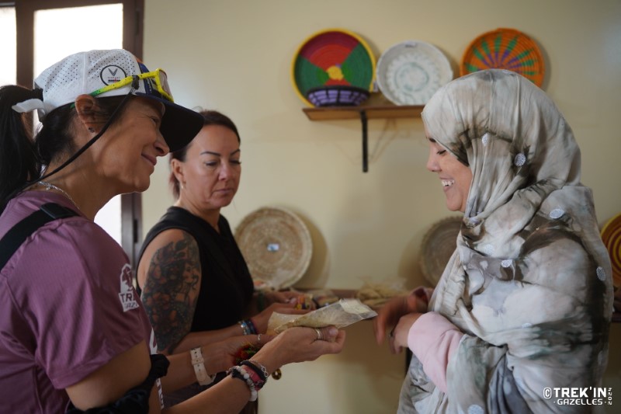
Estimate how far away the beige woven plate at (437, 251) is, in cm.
243.4
